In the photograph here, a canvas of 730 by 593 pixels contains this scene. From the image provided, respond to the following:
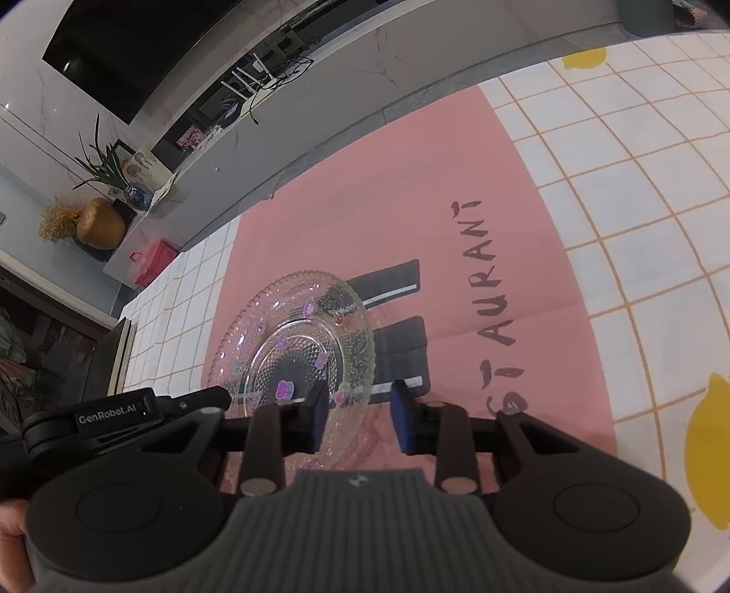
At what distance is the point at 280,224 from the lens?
0.310 m

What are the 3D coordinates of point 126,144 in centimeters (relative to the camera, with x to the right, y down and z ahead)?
(-125.5, -87.7, 135.9)

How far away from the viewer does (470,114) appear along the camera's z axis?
0.228 meters

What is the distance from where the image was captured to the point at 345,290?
0.677 feet

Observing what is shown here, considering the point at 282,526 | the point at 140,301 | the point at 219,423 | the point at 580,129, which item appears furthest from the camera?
the point at 140,301

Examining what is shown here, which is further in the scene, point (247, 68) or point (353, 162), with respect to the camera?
point (247, 68)

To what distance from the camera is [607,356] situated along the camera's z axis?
0.381 ft

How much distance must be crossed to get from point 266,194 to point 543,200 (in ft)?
4.432

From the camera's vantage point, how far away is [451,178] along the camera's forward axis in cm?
21.1

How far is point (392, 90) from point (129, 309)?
3.652 feet

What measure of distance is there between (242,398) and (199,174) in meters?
1.446

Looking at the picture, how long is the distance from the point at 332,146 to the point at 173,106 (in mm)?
865

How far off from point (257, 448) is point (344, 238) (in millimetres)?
194

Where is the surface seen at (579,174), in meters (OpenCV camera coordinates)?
(0.126, -0.077, 0.156)

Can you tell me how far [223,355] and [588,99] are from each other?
346 mm

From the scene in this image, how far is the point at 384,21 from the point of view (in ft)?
2.842

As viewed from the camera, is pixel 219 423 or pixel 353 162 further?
pixel 353 162

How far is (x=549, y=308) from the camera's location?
0.141 m

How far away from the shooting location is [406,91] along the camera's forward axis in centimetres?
108.0

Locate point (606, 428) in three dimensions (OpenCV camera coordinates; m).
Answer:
(0.099, 0.048, 0.105)

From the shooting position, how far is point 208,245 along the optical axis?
1.309 feet

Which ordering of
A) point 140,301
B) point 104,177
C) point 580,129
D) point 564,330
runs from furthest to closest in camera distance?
point 104,177, point 140,301, point 580,129, point 564,330
